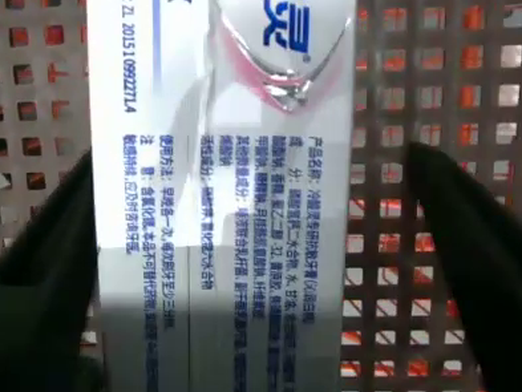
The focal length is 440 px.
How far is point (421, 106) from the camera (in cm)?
12.7
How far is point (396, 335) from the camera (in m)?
0.142
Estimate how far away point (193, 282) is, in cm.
7.6
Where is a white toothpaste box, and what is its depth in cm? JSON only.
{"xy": [222, 3], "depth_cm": 6.7}
